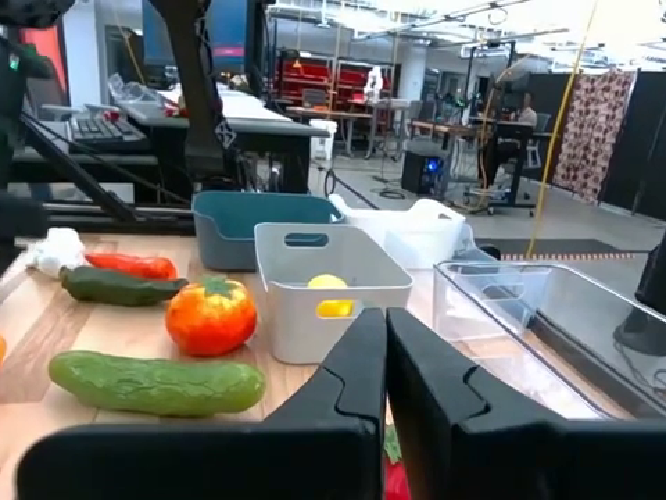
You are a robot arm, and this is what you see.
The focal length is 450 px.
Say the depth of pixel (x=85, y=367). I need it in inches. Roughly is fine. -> It's about 13 in away.
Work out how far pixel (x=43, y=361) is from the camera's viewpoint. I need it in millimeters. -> Maybe 367 mm.
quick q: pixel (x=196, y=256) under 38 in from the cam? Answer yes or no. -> Yes.
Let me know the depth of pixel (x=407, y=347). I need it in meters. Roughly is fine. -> It's about 0.08 m away.
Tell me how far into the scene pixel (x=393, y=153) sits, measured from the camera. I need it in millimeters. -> About 5056 mm from the camera.
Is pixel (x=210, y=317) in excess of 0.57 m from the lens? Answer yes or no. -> No.
